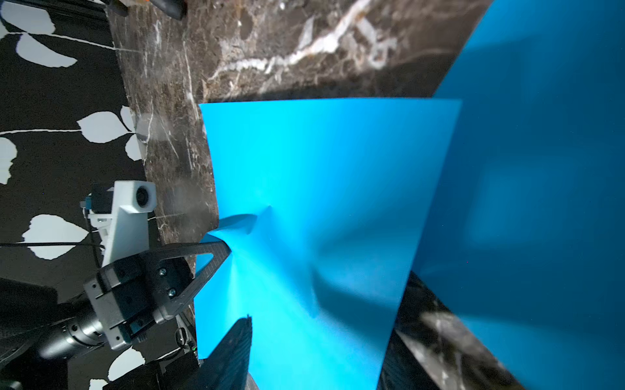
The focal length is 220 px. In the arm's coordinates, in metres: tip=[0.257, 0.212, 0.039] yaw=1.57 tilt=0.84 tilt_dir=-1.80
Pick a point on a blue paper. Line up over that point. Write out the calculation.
Blue paper: pixel (326, 171)
Where the gripper would land: (344, 298)
Error right in the image ≈ -0.016 m
Error up in the image ≈ 0.057 m
Image right, in the arm's axes = (cos(yaw), sin(yaw)) = (cos(1.57), sin(1.57)) = (0.001, 1.000)
Image up, in the arm's axes = (-sin(yaw), cos(yaw)) = (-1.000, 0.001)
Move = error right · image right + error up · image up = -0.016 · (0.001, 1.000) + 0.057 · (-1.000, 0.001) = (-0.057, -0.016) m
Goal = tip + move = (0.257, 0.212) + (-0.057, -0.016) = (0.200, 0.196) m
Distance to move = √((-0.057)² + (-0.016)²) = 0.059 m
Already lined up (within 0.02 m)? 0.059 ≥ 0.02, so no
